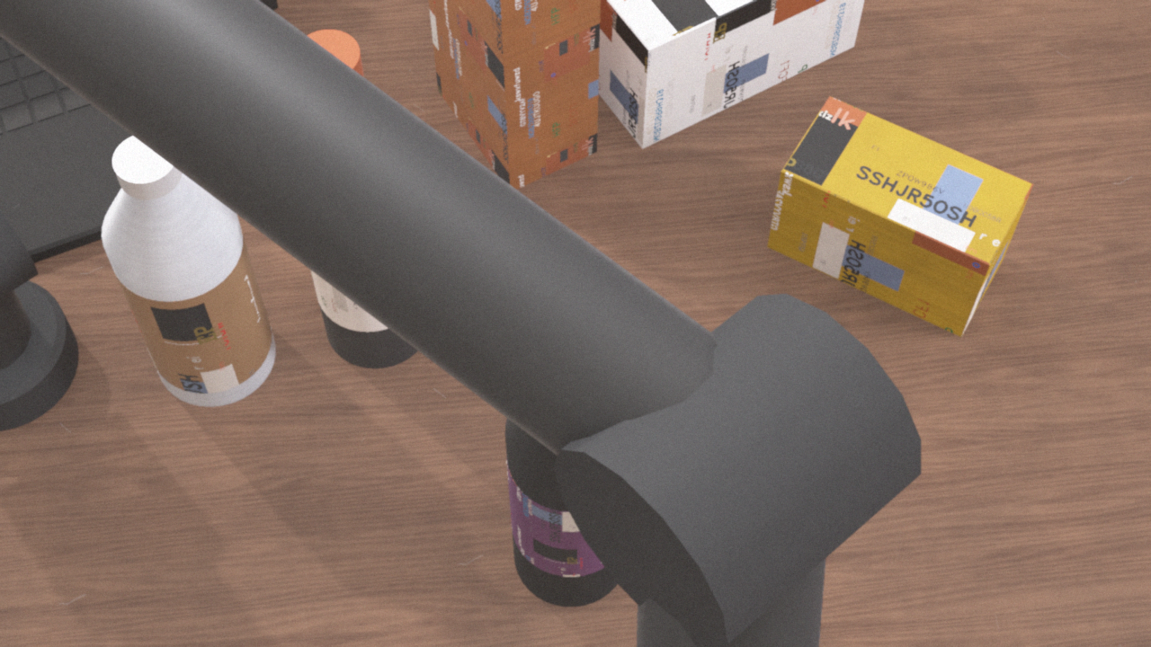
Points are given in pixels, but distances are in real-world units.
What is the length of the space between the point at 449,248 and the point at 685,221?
0.569 meters

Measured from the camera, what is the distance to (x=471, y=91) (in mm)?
949

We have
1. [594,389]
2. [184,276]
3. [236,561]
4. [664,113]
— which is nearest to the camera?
[594,389]

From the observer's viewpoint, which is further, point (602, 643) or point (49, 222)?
point (49, 222)

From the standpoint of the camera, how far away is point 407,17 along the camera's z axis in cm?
104.7

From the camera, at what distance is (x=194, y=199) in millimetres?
780

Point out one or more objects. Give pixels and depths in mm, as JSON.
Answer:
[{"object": "bottle", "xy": [187, 280], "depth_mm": 790}]

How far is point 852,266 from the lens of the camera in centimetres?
92.2

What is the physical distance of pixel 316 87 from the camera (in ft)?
1.353

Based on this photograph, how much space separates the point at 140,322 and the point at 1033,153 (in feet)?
1.777

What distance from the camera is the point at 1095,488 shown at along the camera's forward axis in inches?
34.21

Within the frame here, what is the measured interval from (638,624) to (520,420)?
67mm

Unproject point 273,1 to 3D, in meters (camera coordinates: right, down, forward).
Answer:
(-0.196, -0.210, 1.045)

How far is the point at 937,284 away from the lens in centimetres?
89.2

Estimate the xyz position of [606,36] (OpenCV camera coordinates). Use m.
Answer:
(0.019, -0.172, 0.959)

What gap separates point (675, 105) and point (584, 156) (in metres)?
0.064

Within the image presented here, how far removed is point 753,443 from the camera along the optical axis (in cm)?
38.6
